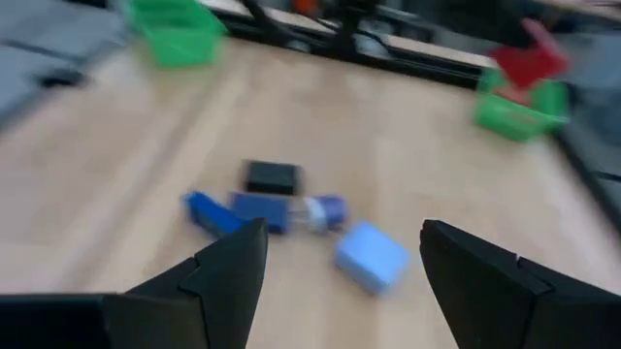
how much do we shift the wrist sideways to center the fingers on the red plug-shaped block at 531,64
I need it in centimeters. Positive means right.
+19.9

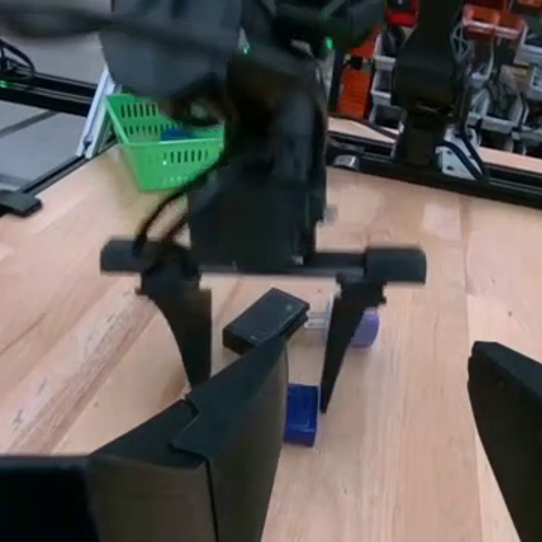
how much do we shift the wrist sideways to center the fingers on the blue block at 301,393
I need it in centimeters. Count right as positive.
-2.8

